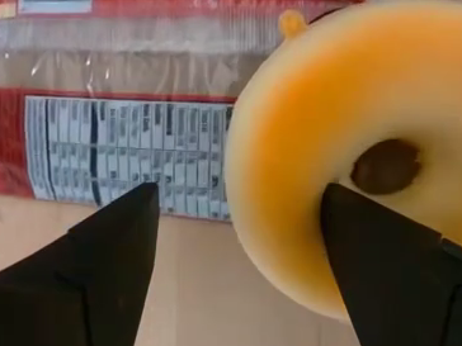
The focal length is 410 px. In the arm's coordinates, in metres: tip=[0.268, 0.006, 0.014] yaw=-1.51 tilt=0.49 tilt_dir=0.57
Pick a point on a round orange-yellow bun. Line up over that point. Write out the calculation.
Round orange-yellow bun: pixel (413, 70)
Where the gripper would land: (238, 202)
Error right in the image ≈ 0.043 m
Error up in the image ≈ 0.032 m
Image right, in the arm's axes = (cos(yaw), sin(yaw)) = (cos(-1.51), sin(-1.51)) = (0.061, -0.998)
Image up, in the arm's axes = (-sin(yaw), cos(yaw)) = (0.998, 0.061)
Move = error right · image right + error up · image up = 0.043 · (0.061, -0.998) + 0.032 · (0.998, 0.061) = (0.035, -0.041) m
Goal = tip + move = (0.268, 0.006) + (0.035, -0.041) = (0.303, -0.035) m
Distance to move = √(0.035² + (-0.041)²) = 0.054 m
Already lined up (within 0.02 m)? 0.054 ≥ 0.02, so no
